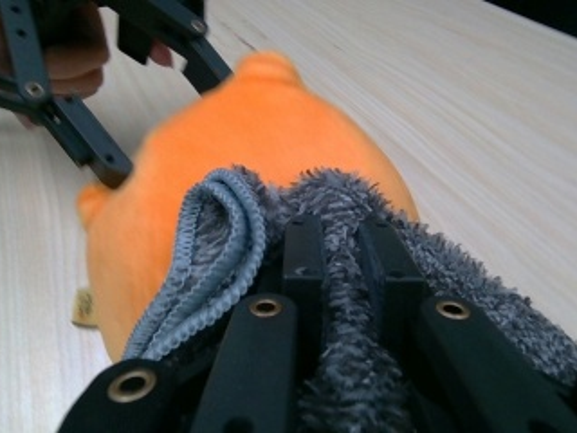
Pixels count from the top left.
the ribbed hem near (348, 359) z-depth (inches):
3
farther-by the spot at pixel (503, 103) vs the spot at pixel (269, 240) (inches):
10
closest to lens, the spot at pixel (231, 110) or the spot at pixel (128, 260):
spot at pixel (128, 260)
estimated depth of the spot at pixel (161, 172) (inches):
5
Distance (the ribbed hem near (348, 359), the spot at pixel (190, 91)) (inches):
13
